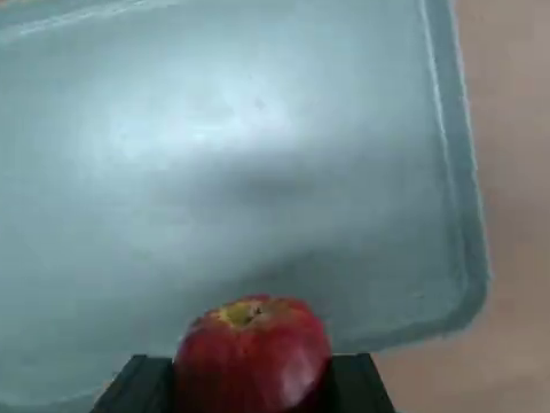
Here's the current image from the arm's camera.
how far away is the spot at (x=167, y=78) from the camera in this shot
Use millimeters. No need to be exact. around 268mm
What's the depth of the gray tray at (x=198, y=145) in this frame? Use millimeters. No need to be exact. around 274mm
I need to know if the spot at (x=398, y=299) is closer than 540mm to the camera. yes
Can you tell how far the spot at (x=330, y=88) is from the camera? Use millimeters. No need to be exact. around 272mm
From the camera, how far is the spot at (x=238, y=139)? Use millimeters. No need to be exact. around 274mm
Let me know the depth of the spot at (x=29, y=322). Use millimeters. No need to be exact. around 285mm
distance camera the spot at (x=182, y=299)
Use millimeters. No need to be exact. around 286mm
